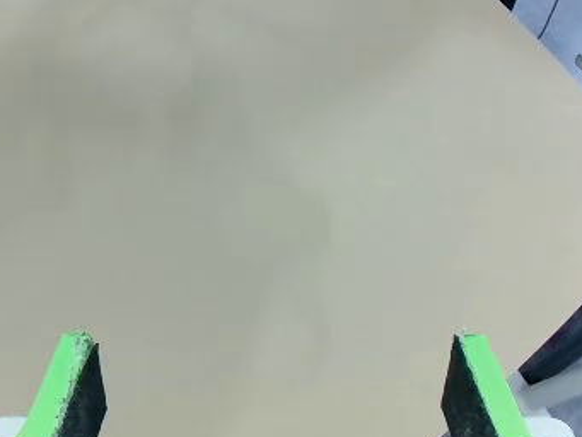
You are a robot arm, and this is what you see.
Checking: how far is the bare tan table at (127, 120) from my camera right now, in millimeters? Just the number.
429
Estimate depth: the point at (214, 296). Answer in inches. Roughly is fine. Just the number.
15
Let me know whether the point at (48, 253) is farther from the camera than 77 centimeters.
no
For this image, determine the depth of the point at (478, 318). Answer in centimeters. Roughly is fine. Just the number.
41
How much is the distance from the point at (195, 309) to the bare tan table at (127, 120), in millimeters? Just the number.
149
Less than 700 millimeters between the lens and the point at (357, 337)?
yes
